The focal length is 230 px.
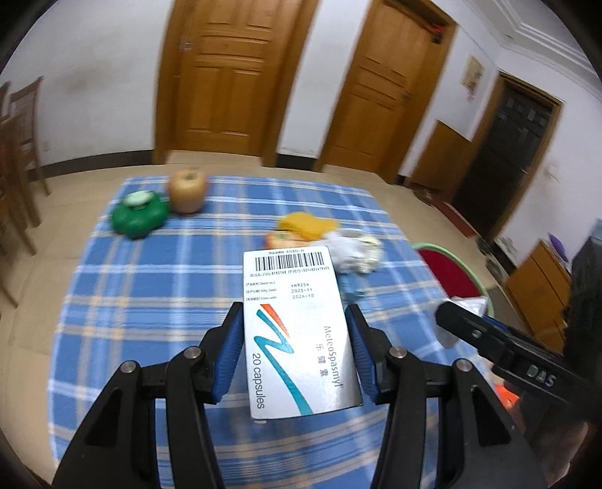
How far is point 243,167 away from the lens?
1693mm

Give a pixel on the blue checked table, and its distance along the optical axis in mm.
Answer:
(158, 301), 207 mm

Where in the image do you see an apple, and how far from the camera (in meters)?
[187, 190], 0.287 meters

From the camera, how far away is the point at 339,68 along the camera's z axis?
1.320m

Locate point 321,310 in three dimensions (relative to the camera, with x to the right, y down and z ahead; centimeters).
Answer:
(1.1, 3.0, 10.7)

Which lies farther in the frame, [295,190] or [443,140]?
[443,140]

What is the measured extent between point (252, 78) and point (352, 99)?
0.899 m

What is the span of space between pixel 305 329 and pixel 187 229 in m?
0.256

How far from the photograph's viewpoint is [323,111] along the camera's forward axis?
1.567 meters

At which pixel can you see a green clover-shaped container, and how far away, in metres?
(139,218), 0.252 metres

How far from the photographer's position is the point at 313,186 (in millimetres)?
482

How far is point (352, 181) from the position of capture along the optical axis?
2031 mm

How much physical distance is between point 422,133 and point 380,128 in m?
0.453

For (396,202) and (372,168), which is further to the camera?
(372,168)

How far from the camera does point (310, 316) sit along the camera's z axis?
0.106 m

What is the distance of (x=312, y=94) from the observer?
1.444m

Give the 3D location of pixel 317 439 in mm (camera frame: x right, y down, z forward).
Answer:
(16, 164, 148)

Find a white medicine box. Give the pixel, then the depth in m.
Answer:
(297, 331), 0.101 m

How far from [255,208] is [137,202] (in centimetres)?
18.7

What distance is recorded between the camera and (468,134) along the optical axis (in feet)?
6.562

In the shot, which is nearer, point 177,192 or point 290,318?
point 290,318
